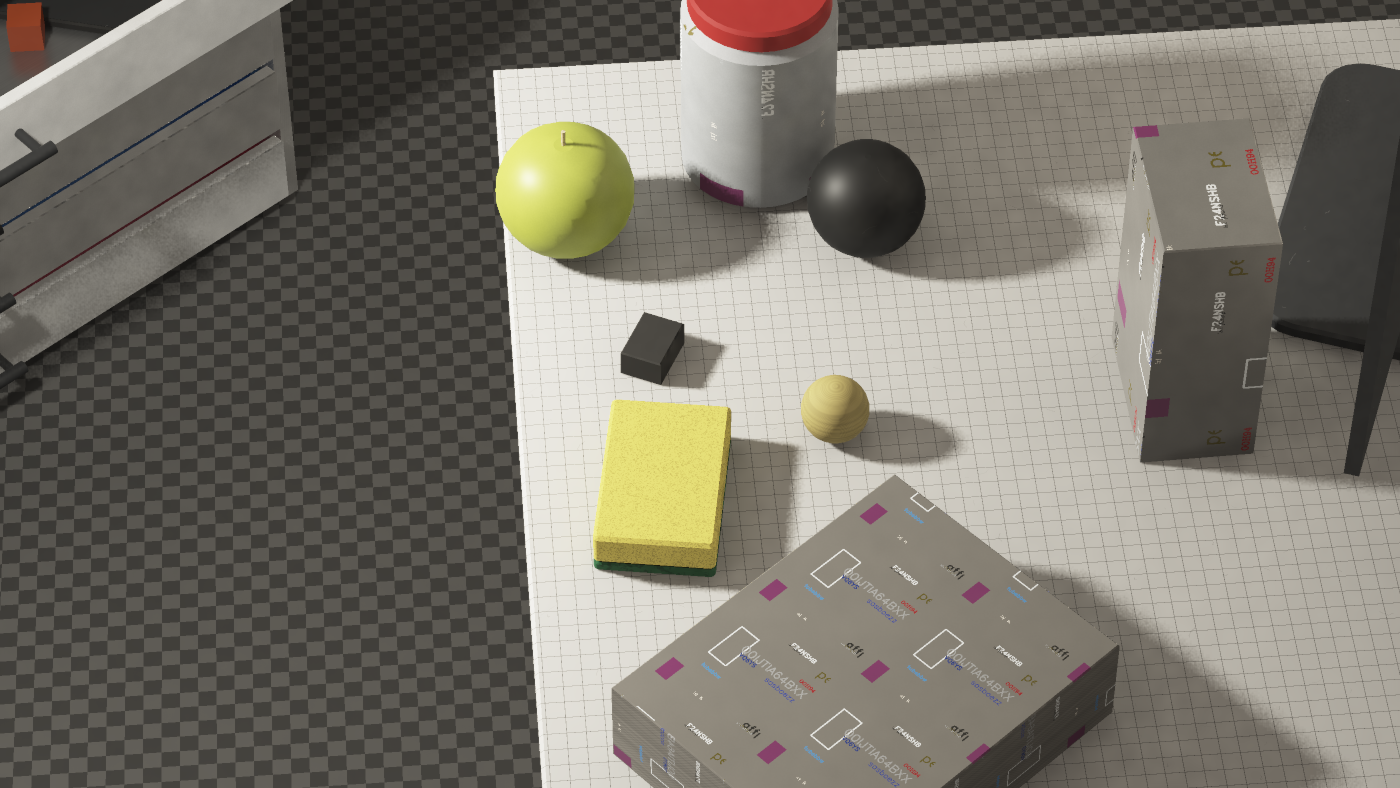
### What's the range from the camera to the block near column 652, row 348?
Maybe 239 cm.

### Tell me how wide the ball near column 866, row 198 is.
My estimate is 7 cm.

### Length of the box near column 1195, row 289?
My estimate is 19 cm.

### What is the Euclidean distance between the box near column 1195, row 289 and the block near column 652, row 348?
About 31 cm, straight-line.

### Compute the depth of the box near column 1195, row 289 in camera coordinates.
Depth: 225 cm.

